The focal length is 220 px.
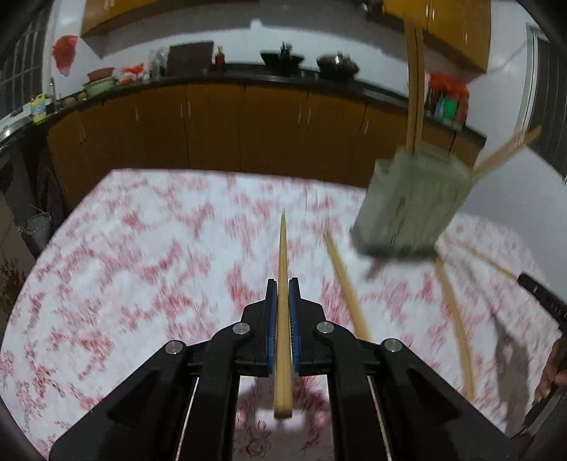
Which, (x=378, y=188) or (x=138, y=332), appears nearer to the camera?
(x=138, y=332)

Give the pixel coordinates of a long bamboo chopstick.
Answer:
[282,270]

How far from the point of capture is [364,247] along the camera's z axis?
0.870 feet

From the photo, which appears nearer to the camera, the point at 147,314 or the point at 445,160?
the point at 147,314

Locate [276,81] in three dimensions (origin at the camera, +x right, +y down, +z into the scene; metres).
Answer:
(-0.035, -0.882, 1.081)

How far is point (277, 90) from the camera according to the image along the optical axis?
1.12m

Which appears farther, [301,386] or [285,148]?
[285,148]

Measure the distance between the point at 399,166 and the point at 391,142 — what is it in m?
1.40

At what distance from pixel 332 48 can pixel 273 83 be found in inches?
31.79

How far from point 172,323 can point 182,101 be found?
1428mm

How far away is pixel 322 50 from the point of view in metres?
1.32

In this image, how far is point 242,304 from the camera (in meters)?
0.20

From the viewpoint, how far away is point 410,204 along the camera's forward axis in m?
0.21

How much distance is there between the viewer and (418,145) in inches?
6.49

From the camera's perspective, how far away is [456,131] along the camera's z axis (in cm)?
116.3

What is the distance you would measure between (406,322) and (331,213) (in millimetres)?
195

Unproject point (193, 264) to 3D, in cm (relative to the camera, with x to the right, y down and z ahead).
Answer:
(-9.9, 3.8, 22.6)

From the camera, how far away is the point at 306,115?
122.1 cm
